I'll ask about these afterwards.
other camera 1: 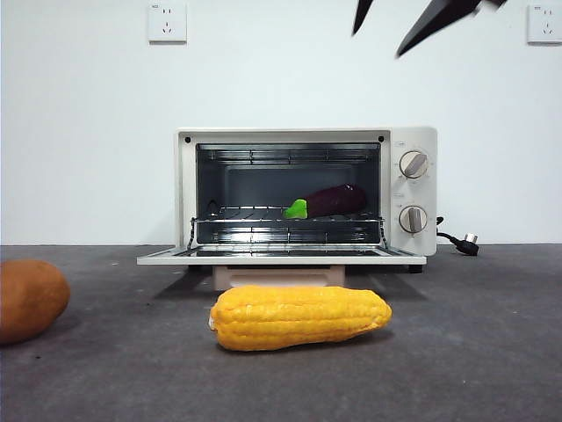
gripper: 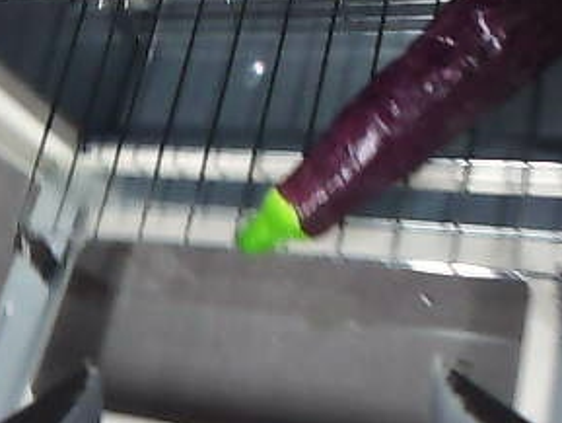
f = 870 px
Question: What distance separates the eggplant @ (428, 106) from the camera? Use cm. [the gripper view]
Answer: 32.6 centimeters.

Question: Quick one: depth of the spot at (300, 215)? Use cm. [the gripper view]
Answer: 33.8 centimeters.

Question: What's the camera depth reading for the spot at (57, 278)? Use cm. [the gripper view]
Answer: 45.5 centimeters.

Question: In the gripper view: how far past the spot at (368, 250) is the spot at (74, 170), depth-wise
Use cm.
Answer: 6.8 centimeters.

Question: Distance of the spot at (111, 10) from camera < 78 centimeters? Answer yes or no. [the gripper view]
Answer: Yes.

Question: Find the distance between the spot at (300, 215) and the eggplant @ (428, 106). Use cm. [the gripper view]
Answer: 6.3 centimeters.

